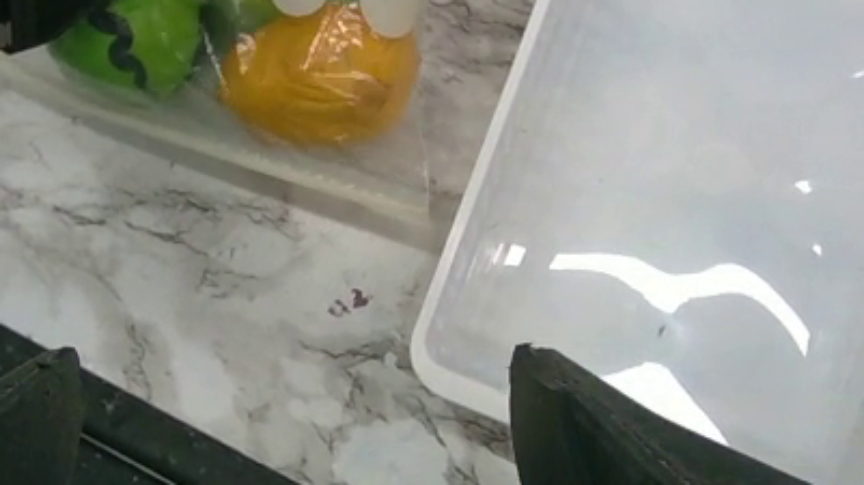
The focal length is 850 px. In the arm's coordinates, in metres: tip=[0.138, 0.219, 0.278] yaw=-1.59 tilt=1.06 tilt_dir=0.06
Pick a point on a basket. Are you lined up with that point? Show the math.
Basket: at (740, 197)
Spot straight below the gripper: (400, 404)
Offset right in the image ≈ 0.163 m
Offset up in the image ≈ 0.094 m
Image right, in the arm's axes = (cos(yaw), sin(yaw)) = (cos(-1.59), sin(-1.59)) = (-0.019, -1.000)
Image up, in the arm's axes = (-sin(yaw), cos(yaw)) = (1.000, -0.019)
Move = offset right × image right + offset up × image up = 0.163 × (-0.019, -1.000) + 0.094 × (1.000, -0.019) = (0.091, -0.165) m
New position = tip + move = (0.138, 0.219) + (0.091, -0.165) = (0.229, 0.054) m
Distance to move = √(0.091² + (-0.165)²) = 0.188 m
Lined up (within 0.02 m)? 0.188 ≥ 0.02, so no
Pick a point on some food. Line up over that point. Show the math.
Food: at (317, 78)
Spot straight below the gripper: (400, 404)
Offset right in the image ≈ -0.028 m
Offset up in the image ≈ 0.138 m
Image right, in the arm's axes = (cos(yaw), sin(yaw)) = (cos(-1.59), sin(-1.59)) = (-0.019, -1.000)
Image up, in the arm's axes = (-sin(yaw), cos(yaw)) = (1.000, -0.019)
Move = offset right × image right + offset up × image up = -0.028 × (-0.019, -1.000) + 0.138 × (1.000, -0.019) = (0.139, 0.025) m
New position = tip + move = (0.138, 0.219) + (0.139, 0.025) = (0.277, 0.244) m
Distance to move = √(0.139² + 0.025²) = 0.141 m
Lined up before the move (within 0.02 m)? 0.141 ≥ 0.02, so no
